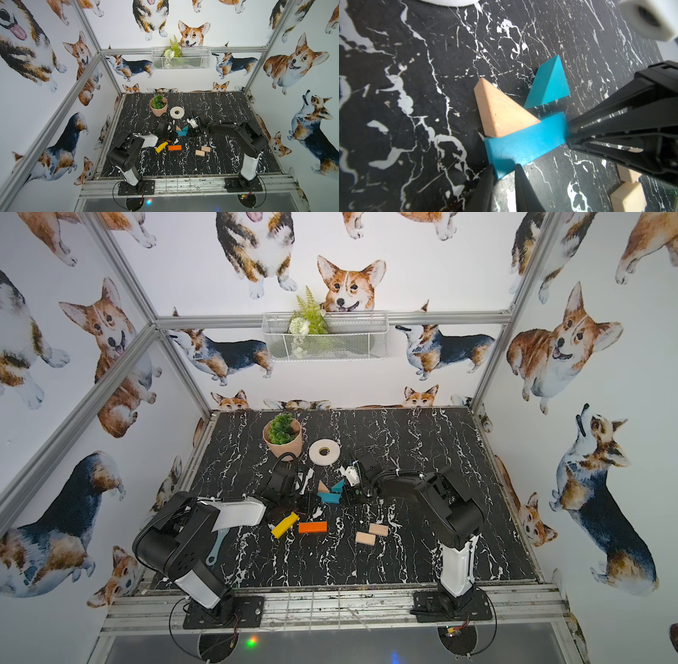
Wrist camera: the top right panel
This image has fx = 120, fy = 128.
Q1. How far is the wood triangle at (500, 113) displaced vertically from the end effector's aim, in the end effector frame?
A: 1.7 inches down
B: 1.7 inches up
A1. B

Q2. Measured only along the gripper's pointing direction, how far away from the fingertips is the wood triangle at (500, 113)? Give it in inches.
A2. 0.5 inches

